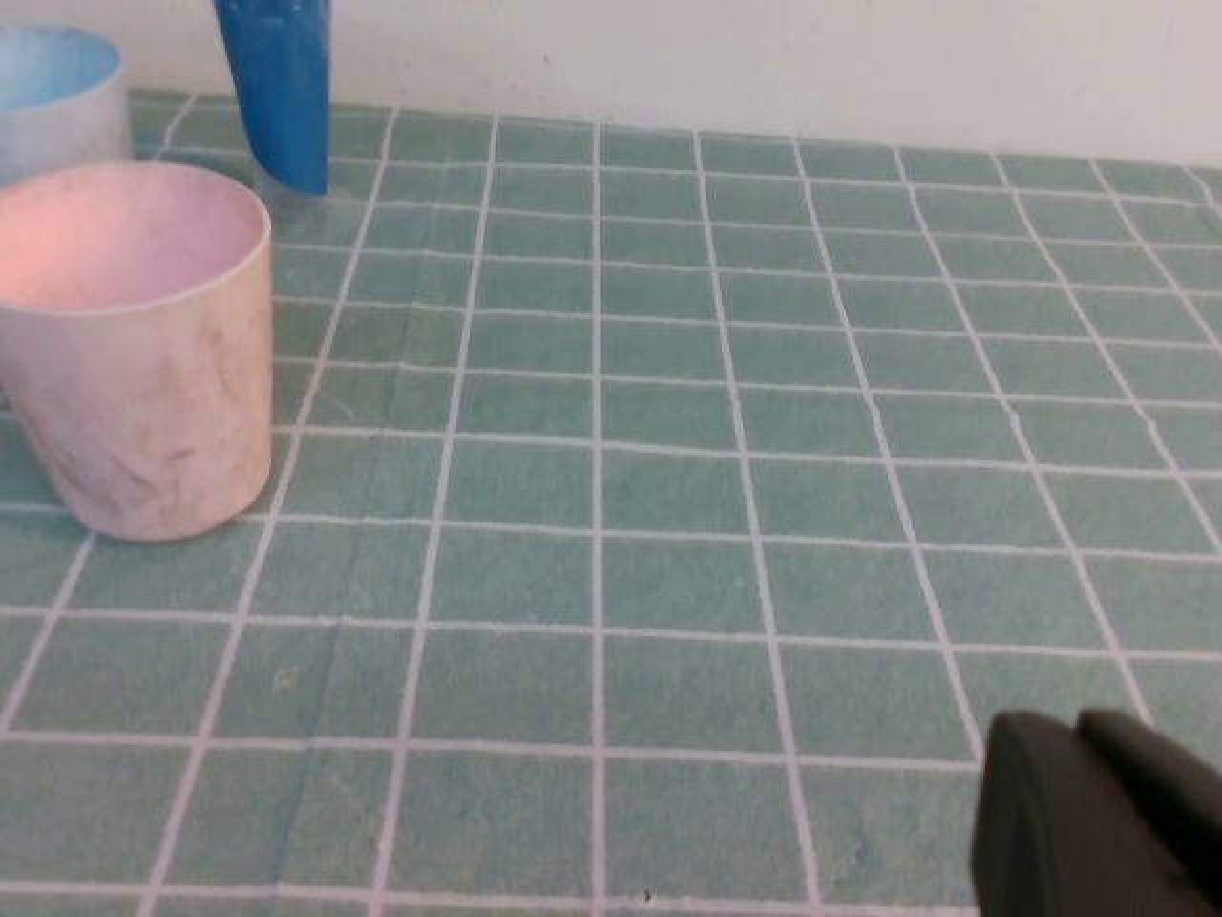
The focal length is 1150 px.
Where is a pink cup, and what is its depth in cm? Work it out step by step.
Position in the image: (134, 262)
Edges: (136, 163), (136, 539)
Span in pixels = 539 - 163 = 376 px
True span ≈ 9.7 cm
Depth = focal length · true span / span in pixels = 1150 · 9.7 / 376 = 29.7 cm
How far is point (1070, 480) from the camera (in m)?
0.369
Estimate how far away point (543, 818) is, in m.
0.261
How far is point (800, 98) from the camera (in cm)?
53.7
